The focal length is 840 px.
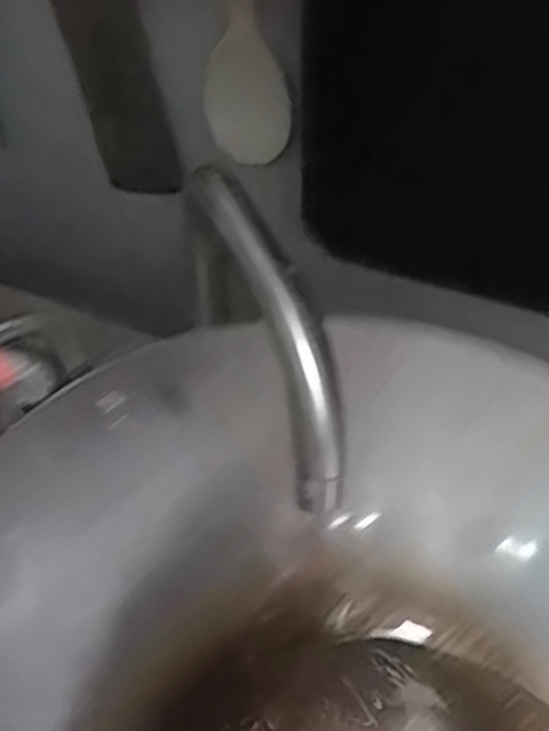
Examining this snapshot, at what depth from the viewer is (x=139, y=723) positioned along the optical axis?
386mm

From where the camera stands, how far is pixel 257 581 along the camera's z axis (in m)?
0.438

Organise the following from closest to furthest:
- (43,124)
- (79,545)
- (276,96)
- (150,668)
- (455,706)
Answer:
(79,545) < (150,668) < (455,706) < (276,96) < (43,124)

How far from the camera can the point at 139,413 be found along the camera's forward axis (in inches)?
14.98

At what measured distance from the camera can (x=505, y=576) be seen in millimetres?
354

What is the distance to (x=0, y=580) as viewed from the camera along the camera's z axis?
0.330m

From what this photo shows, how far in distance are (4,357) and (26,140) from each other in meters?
0.584

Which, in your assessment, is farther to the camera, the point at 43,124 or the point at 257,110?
the point at 43,124

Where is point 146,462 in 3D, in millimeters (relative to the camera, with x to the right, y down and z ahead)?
(-58, 45, 385)

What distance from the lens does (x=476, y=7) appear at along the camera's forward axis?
51.4 cm

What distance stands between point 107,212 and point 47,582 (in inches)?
21.93

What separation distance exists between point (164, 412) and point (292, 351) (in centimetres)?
7.1

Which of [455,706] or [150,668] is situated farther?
[455,706]

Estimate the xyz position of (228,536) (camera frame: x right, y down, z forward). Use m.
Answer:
(-0.024, 0.088, 0.425)

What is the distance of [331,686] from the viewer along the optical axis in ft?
1.462

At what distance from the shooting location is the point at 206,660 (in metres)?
0.415

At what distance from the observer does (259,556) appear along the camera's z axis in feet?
1.438

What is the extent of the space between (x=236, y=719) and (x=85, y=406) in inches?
7.28

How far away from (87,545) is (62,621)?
0.035 m

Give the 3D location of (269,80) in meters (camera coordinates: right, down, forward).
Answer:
(-0.003, -0.227, 0.742)

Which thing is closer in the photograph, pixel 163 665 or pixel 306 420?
pixel 306 420

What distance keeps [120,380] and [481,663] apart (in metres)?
0.273

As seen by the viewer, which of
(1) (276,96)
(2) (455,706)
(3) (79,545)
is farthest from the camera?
(1) (276,96)
